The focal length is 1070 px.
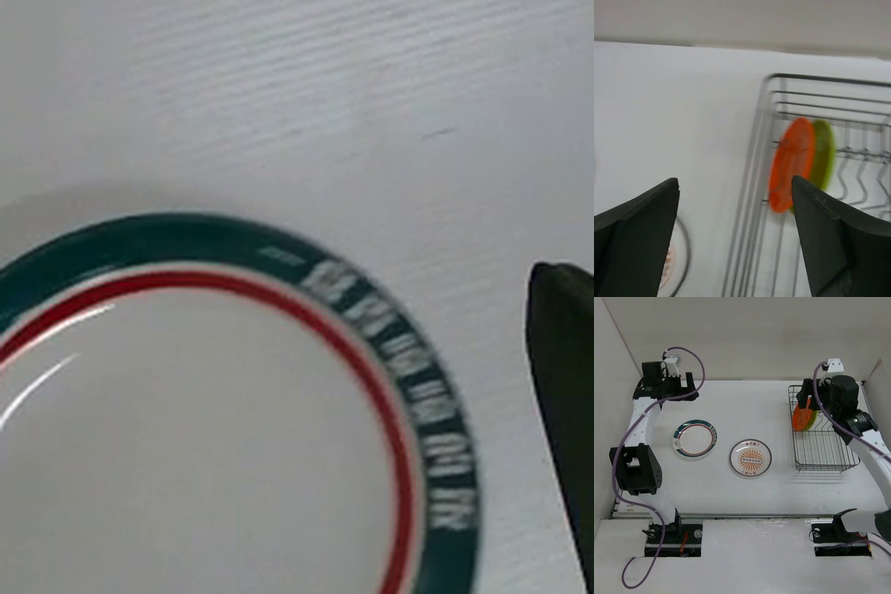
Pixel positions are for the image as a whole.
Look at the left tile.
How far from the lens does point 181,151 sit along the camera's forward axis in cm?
35.0

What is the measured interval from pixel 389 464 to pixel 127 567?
92mm

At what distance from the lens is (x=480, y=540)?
1.194 feet

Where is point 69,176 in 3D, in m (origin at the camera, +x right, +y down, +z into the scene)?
(-0.073, -0.039, 0.341)

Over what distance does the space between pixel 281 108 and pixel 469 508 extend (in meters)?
0.146

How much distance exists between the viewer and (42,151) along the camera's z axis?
339 mm

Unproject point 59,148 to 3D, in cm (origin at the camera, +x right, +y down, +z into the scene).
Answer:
(-7.7, -4.8, 34.0)

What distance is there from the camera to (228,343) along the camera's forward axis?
0.352 meters

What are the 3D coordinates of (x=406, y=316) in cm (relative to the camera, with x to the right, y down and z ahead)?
(3.5, 0.5, 35.1)

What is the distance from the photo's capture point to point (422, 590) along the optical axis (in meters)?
0.367

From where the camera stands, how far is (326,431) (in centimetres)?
36.3

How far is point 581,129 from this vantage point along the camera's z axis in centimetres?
38.9

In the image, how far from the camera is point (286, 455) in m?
0.360

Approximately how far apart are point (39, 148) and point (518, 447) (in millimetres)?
194

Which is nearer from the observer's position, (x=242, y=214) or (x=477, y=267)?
(x=242, y=214)

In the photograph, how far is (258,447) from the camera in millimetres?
357

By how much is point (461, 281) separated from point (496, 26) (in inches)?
3.61

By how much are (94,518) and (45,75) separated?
142mm

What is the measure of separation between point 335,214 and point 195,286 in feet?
0.183
